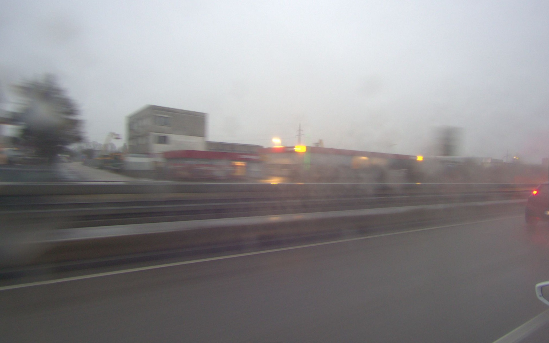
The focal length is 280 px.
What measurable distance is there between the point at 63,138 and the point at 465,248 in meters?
37.7

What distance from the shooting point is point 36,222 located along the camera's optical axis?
14.8ft

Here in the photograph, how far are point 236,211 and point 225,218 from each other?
36 centimetres

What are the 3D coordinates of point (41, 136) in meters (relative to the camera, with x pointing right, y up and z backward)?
(-22.92, 3.47, -27.42)

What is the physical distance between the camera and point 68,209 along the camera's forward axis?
202 inches

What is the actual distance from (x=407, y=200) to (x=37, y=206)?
977 centimetres

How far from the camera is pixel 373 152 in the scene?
57631 millimetres

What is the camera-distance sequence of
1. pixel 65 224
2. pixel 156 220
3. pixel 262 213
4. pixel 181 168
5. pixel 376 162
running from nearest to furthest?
pixel 65 224
pixel 156 220
pixel 262 213
pixel 376 162
pixel 181 168

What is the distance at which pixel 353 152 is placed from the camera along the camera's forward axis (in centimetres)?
5418

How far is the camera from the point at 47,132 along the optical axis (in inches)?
1108

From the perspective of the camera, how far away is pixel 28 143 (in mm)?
23887

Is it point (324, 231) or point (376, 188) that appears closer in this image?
point (324, 231)

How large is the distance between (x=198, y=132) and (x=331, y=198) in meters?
51.1

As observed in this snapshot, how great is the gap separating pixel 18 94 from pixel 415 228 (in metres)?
35.7

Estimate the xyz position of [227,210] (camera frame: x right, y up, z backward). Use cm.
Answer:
(-107, -77, -617)

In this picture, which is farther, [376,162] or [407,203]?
[376,162]

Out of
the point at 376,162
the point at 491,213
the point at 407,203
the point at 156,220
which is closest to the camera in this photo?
the point at 156,220

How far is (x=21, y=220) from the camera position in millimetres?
4473

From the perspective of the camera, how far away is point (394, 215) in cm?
938

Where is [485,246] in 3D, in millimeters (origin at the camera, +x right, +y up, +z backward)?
(4308, -1439, -5811)

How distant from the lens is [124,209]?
5.13 m

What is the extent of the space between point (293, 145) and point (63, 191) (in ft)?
146

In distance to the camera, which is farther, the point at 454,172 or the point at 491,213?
the point at 454,172
